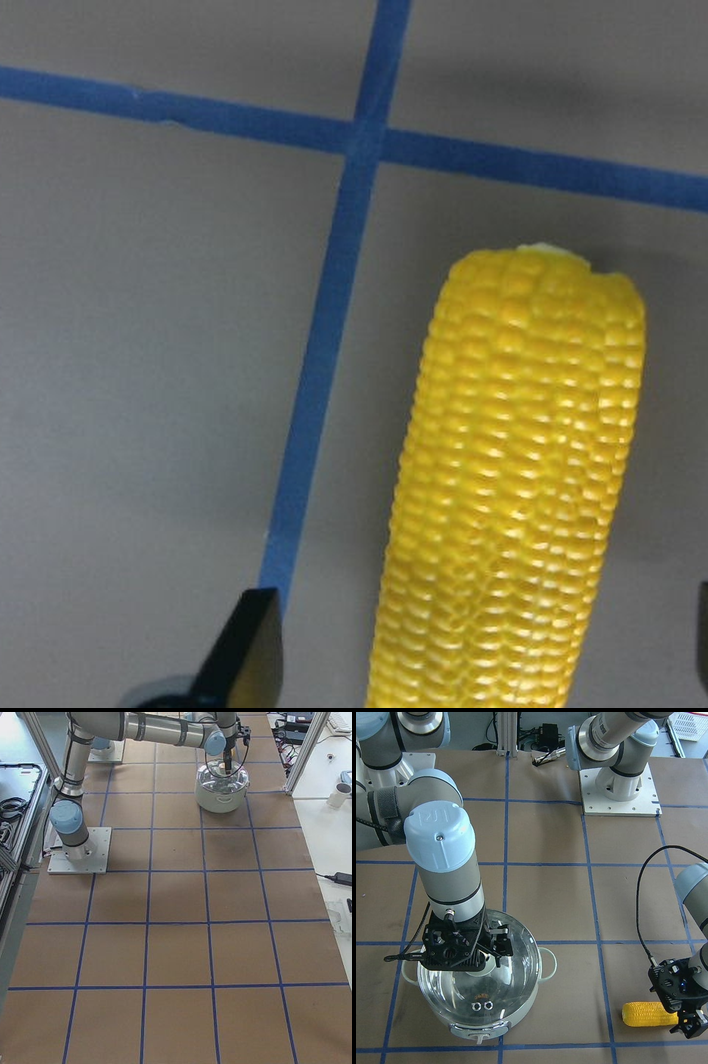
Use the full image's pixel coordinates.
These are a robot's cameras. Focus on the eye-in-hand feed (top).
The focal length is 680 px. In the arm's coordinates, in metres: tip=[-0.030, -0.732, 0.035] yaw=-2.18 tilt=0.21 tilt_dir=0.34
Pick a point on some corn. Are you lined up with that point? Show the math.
Corn: pixel (522, 472)
Spot straight below the gripper: (482, 601)
Offset right in the picture ≈ 0.010 m
Offset up in the picture ≈ 0.033 m
Picture right, in the arm's axes = (cos(yaw), sin(yaw)) = (cos(-2.18), sin(-2.18)) = (-0.572, -0.820)
Picture up, in the arm's axes = (-sin(yaw), cos(yaw)) = (0.820, -0.572)
Move = offset right × picture right + offset up × picture up = 0.010 × (-0.572, -0.820) + 0.033 × (0.820, -0.572) = (0.021, -0.027) m
Target = tip + move = (-0.030, -0.732) + (0.021, -0.027) = (-0.009, -0.759) m
Length of the move = √(0.021² + (-0.027)²) = 0.034 m
Lined up (within 0.02 m)? 0.034 ≥ 0.02, so no
